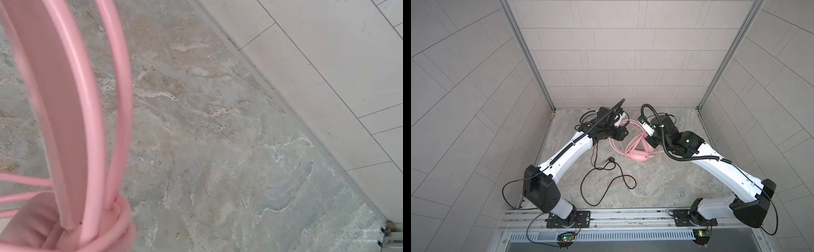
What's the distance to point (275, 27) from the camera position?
Point (275, 27) appears at a camera distance of 56.2 centimetres.

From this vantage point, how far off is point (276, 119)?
In camera coordinates, point (276, 119) has a depth of 59.5 centimetres.

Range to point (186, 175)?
Relative to the camera, point (186, 175) sits at a depth of 45.6 centimetres.

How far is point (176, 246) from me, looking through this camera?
Point (176, 246) sits 41.8 centimetres from the camera.

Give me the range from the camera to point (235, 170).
The scene depth at point (235, 170) is 51.0 centimetres.

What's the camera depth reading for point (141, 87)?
Measured from the camera, point (141, 87) is 44.9 centimetres away.

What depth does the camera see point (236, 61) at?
The distance from the camera to point (236, 61) is 57.7 centimetres.

